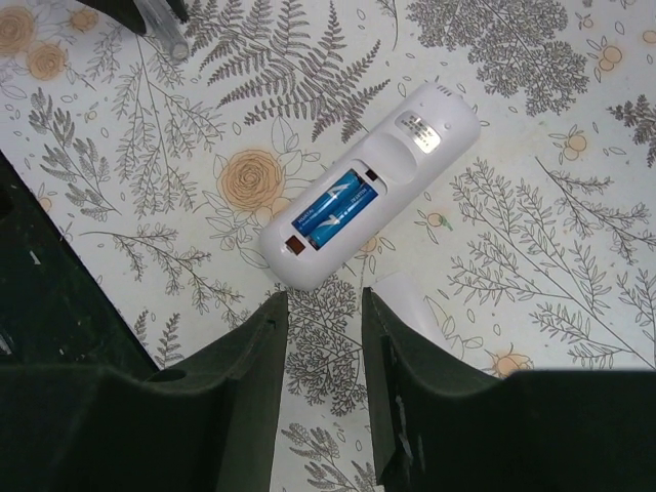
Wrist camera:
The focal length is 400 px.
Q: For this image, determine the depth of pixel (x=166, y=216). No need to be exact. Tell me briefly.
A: Around 10 in.
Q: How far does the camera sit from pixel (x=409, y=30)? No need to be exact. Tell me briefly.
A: About 10 in from the camera.
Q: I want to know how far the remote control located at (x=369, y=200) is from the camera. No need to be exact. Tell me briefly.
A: It's about 9 in away.
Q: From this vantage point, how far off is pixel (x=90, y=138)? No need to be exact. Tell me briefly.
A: It's roughly 10 in from the lens.
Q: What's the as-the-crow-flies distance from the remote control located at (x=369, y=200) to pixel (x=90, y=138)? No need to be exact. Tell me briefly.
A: 8 in
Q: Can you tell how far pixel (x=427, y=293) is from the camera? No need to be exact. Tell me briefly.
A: Around 9 in.
